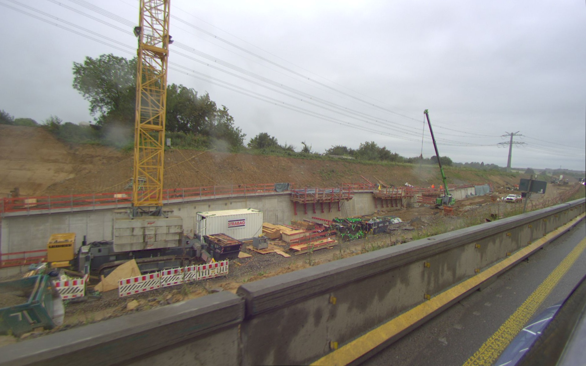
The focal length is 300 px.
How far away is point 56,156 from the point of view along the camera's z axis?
43.7m

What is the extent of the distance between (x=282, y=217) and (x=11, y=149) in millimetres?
40432

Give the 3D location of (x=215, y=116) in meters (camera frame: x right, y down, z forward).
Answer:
(-13.94, -11.61, 57.43)

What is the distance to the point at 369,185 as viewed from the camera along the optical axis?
178ft

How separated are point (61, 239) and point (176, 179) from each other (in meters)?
20.1

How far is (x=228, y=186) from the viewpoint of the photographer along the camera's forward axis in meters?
39.2

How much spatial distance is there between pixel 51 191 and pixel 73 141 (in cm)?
2046

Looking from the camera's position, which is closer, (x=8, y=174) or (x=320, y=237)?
(x=320, y=237)

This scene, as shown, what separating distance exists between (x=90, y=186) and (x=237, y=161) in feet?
67.1

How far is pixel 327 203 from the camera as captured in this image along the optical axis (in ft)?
156

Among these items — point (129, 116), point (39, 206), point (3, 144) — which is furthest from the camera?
point (129, 116)

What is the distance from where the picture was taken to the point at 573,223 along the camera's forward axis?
9382 millimetres

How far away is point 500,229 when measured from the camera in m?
4.69

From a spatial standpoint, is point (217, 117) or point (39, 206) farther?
point (217, 117)

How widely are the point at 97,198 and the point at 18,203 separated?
17.9ft

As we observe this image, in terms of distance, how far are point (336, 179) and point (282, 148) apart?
20609 mm

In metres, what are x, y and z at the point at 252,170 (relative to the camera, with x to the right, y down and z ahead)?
(-5.61, -1.38, 46.61)

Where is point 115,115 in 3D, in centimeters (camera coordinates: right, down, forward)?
(-2834, -1009, 4951)

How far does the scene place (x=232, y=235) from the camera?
28566 millimetres

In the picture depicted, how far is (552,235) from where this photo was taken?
721 centimetres

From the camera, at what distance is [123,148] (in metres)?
45.1

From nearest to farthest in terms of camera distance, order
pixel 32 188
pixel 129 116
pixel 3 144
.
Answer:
pixel 32 188 → pixel 3 144 → pixel 129 116

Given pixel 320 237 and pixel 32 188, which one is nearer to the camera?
pixel 320 237
